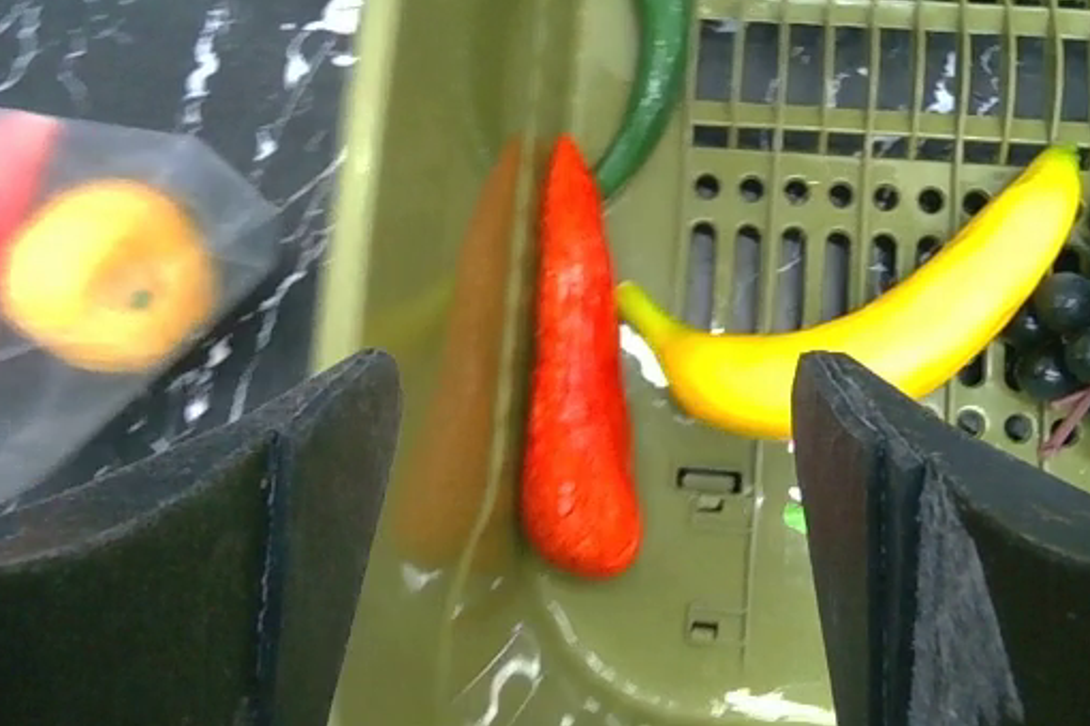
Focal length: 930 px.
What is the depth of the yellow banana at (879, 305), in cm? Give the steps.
Physical size ≈ 13.1 cm
Endpoints: (665, 373), (1060, 249)
Size in pixels = sqrt((1060 - 665)^2 + (373 - 249)^2) = 414 px
Distance = focal length * physical size / size in pixels = 930 * 13.1 / 414 = 29.4 cm
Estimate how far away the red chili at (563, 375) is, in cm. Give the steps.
Physical size ≈ 12.2 cm
Endpoints: (543, 193), (587, 575)
Size in pixels = sqrt((587 - 543)^2 + (575 - 193)^2) = 385 px
Distance = focal length * physical size / size in pixels = 930 * 12.2 / 385 = 29.5 cm
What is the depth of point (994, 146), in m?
0.329
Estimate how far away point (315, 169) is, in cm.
36.5
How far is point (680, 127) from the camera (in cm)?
33.6
